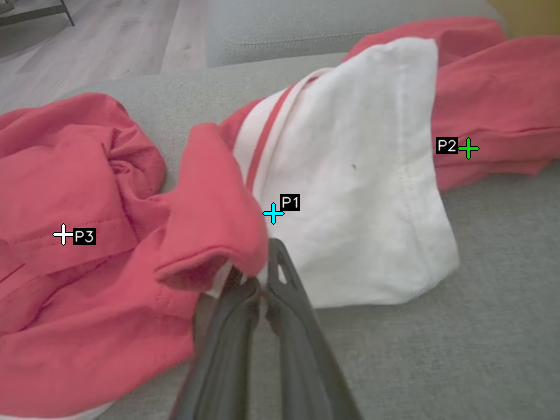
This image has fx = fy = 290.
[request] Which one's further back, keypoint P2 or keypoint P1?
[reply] The more distant is keypoint P2.
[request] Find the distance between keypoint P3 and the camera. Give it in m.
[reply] I'd estimate 0.133 metres.
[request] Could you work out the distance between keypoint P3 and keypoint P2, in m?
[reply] My estimate is 0.214 metres.
